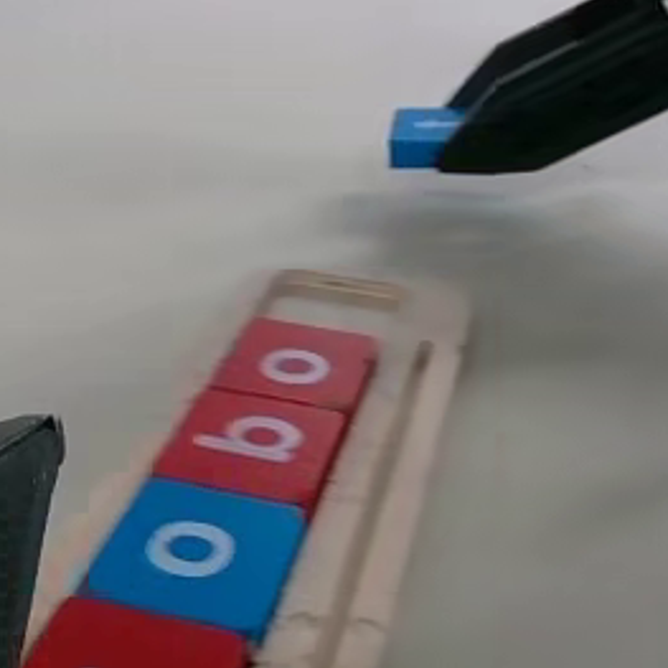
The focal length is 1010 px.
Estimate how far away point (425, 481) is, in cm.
21.6
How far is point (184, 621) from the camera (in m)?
0.166
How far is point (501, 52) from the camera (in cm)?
32.6
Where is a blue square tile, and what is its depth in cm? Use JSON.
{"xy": [194, 554], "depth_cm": 18.0}
